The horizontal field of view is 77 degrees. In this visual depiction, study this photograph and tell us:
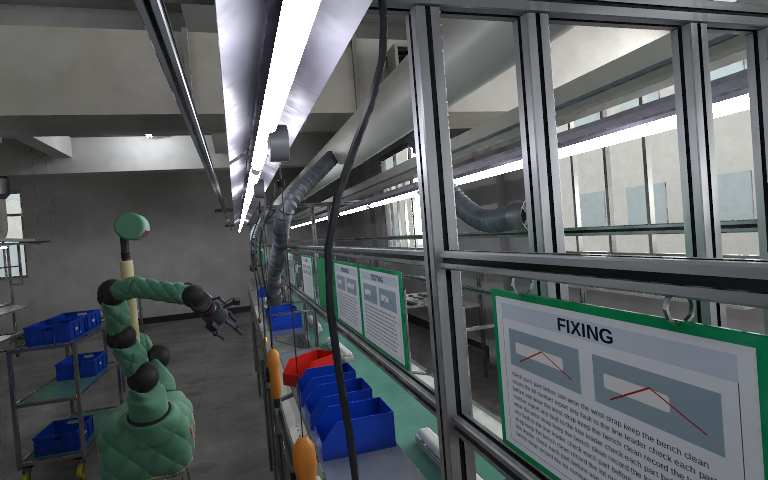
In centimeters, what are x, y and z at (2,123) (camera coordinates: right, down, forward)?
(-200.4, -61.2, 254.8)

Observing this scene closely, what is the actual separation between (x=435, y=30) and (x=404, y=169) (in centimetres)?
271.5

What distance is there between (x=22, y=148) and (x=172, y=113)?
9.26m

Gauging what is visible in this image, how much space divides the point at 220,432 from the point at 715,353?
17.127ft

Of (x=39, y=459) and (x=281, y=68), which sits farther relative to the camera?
(x=39, y=459)

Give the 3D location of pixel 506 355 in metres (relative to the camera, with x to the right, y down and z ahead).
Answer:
(0.139, 0.131, 0.550)

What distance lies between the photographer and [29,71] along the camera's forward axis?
2.44m

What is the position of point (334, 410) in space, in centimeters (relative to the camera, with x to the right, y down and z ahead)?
(-16.4, 56.5, 160.6)

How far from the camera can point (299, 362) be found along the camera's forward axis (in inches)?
91.55

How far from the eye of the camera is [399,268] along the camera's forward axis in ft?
33.42

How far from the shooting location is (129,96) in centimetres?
257.7

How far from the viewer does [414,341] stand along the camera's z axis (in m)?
8.06

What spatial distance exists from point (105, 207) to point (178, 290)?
476.81 inches

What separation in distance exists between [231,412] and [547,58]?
5.48 meters

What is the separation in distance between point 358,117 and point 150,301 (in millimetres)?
12065

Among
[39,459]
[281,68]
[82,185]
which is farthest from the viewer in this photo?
[82,185]

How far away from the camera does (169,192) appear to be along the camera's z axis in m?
12.49

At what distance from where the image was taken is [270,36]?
664 mm

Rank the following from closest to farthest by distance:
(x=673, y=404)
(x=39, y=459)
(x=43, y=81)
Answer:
(x=673, y=404) → (x=43, y=81) → (x=39, y=459)

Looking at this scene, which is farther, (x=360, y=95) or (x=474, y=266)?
(x=360, y=95)

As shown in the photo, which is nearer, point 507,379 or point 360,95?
point 507,379

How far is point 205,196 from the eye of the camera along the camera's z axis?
41.822 ft

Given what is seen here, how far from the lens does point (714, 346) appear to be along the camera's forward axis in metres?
0.31
